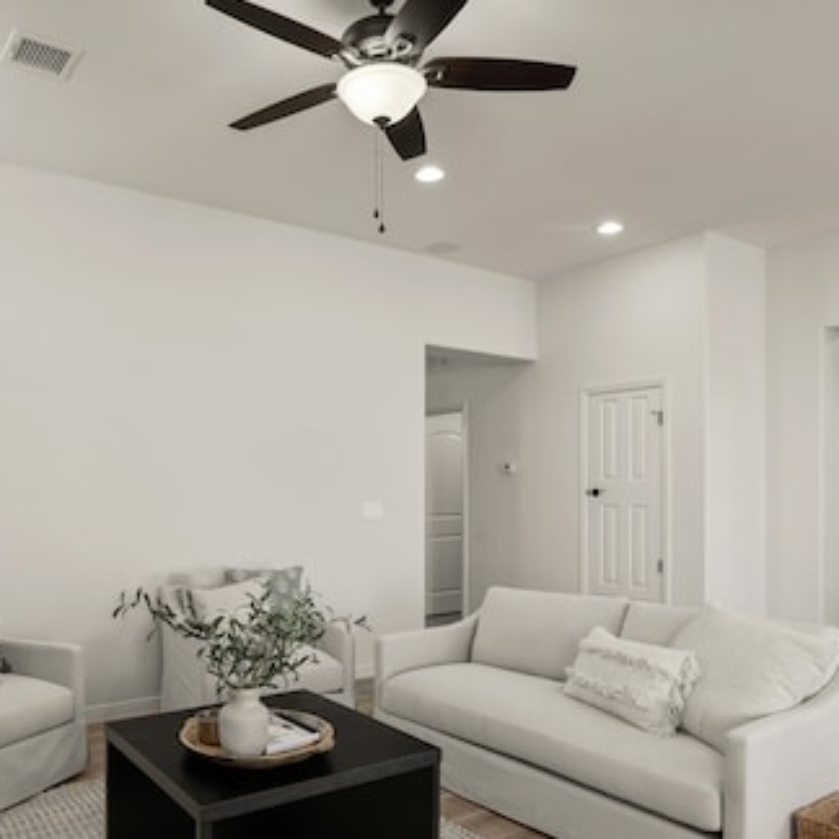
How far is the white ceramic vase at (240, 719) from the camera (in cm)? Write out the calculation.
Edge pixels: (242, 689), (242, 758)
Physical size ≈ 20.4 cm
Size in pixels = 758 − 689 = 69 px
Focal length ≈ 810 px
Distance = focal length × physical size ÷ size in pixels = 810 × 20.4 ÷ 69 = 239.5 cm
